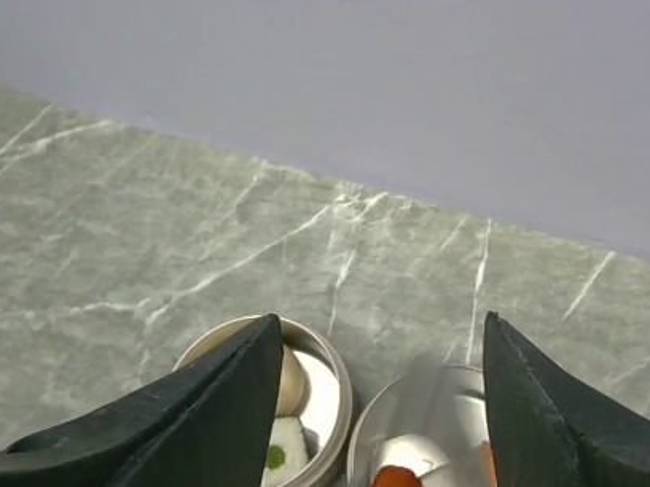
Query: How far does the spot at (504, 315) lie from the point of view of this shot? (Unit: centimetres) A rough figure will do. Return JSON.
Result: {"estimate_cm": 43}
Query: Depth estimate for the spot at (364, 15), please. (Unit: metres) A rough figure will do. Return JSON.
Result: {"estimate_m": 0.36}
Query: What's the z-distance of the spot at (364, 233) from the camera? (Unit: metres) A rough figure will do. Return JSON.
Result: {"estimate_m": 0.48}
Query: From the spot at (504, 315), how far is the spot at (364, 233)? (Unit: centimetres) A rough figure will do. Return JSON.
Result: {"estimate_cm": 12}
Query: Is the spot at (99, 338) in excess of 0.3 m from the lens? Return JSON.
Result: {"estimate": true}
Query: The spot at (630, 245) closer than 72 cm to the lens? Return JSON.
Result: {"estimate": true}
